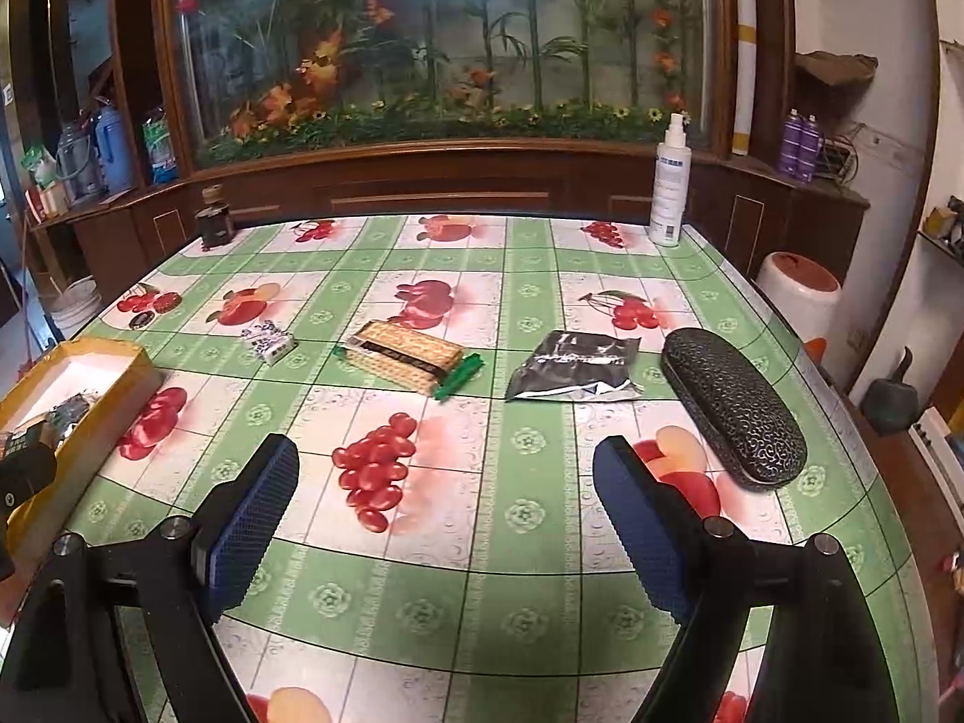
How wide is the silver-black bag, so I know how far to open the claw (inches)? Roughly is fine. Somewhere near 3 inches.
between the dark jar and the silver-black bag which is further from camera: I think the dark jar.
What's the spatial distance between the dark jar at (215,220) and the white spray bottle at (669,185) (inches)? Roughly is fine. Best guess: 26 inches.
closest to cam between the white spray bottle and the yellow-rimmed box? Pretty sure it's the yellow-rimmed box.
